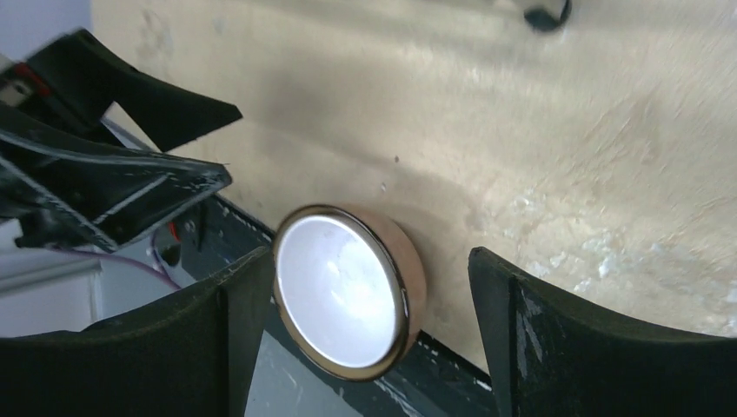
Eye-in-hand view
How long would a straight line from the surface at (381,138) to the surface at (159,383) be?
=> It's about 24.2 centimeters.
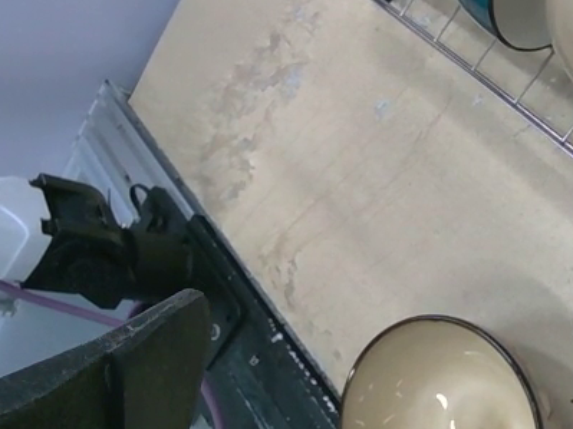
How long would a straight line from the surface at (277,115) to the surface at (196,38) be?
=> It's about 17.5 centimeters.
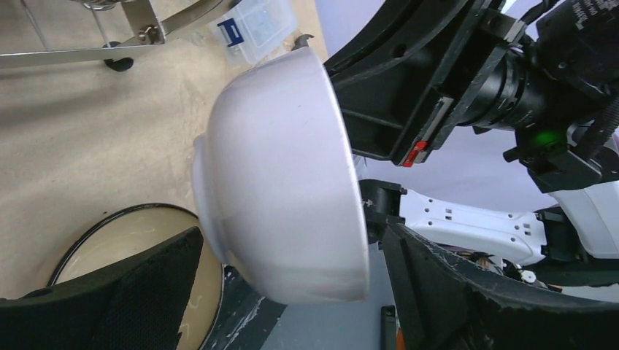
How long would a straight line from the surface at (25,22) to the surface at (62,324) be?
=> It's about 24.8 centimeters.
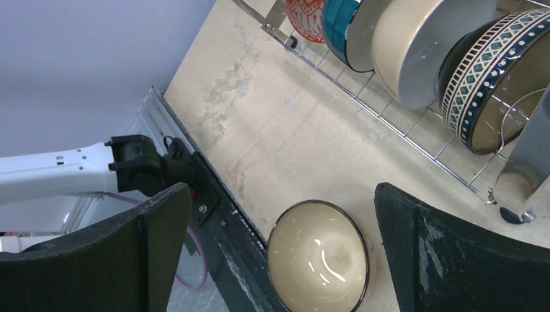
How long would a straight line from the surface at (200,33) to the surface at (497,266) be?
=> It's about 72.2 centimeters.
